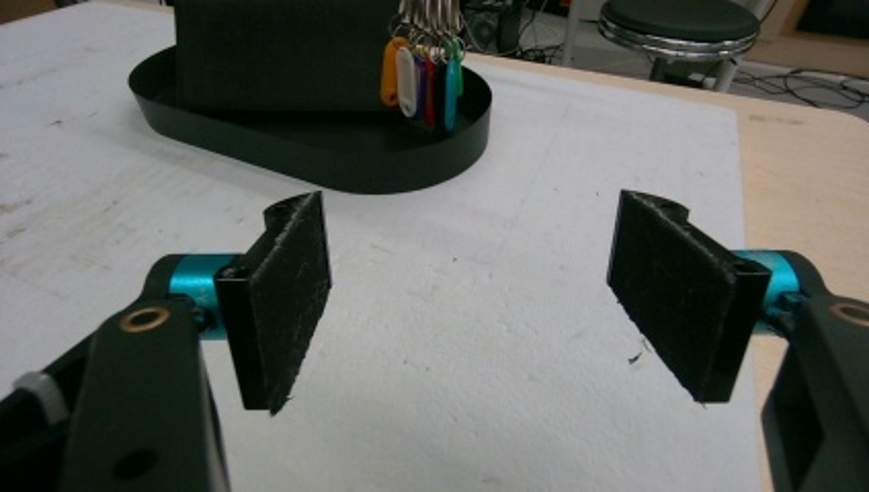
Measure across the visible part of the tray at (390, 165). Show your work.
True size: about 25.0 cm
Opposite edges: (144, 112), (487, 136)
Apparent size = sqrt((487 - 144)^2 + (136 - 112)^2) = 344 px
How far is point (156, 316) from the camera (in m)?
0.072
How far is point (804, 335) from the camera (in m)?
0.068
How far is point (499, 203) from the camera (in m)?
0.271
